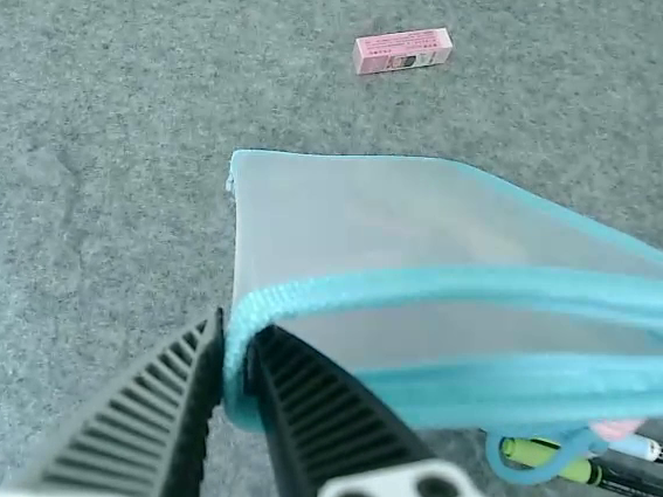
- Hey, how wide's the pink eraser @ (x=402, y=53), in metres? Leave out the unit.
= 0.020
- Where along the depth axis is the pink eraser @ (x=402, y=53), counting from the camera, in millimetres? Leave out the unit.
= 306
